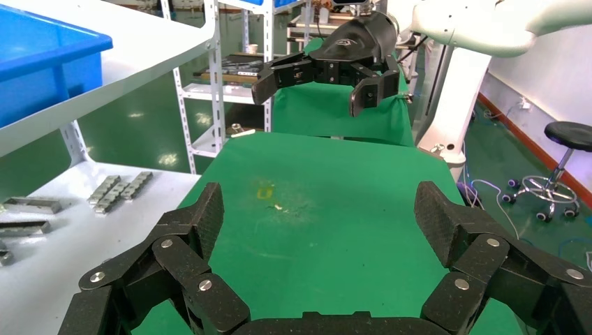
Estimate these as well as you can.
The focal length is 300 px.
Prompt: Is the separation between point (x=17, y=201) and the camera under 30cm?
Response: Nope

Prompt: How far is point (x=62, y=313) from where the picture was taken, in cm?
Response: Approx. 50.3cm

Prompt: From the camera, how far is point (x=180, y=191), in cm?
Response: Approx. 79.3cm

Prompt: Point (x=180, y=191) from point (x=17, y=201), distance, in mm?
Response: Approx. 357mm

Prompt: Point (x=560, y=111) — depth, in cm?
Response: Approx. 213.5cm

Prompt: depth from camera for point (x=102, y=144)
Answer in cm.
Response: Approx. 224.5cm

